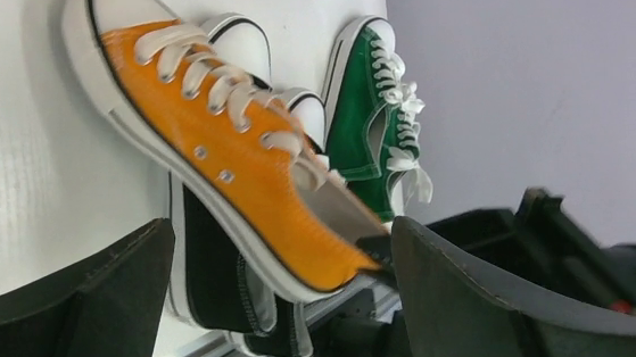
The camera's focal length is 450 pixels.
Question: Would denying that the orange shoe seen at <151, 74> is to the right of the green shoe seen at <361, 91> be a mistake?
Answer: no

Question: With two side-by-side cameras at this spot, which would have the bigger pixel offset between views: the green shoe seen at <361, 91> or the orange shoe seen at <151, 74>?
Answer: the orange shoe

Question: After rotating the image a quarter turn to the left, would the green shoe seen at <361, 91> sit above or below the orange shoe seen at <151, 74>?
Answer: above

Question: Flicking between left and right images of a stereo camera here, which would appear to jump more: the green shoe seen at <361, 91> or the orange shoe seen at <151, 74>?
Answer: the orange shoe

